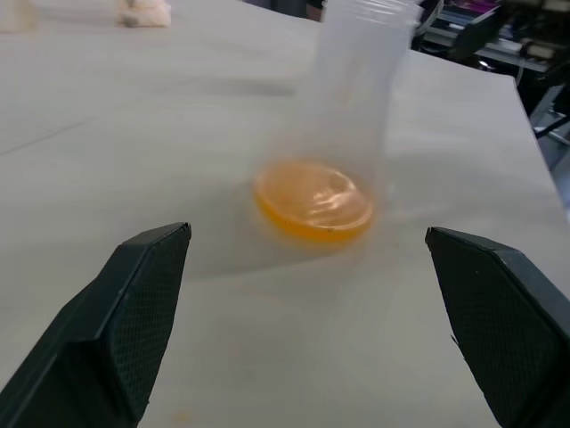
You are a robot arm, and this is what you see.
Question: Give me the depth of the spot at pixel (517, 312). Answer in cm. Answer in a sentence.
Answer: The spot at pixel (517, 312) appears at a camera distance of 6.4cm.

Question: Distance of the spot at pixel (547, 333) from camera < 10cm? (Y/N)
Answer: Y

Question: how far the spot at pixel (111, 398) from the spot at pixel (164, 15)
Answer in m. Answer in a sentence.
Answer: A string stretched from the spot at pixel (111, 398) to the spot at pixel (164, 15) would measure 0.578m.

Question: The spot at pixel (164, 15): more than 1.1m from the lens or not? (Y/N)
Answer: N

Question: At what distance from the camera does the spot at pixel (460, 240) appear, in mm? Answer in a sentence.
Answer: The distance from the camera to the spot at pixel (460, 240) is 87mm.

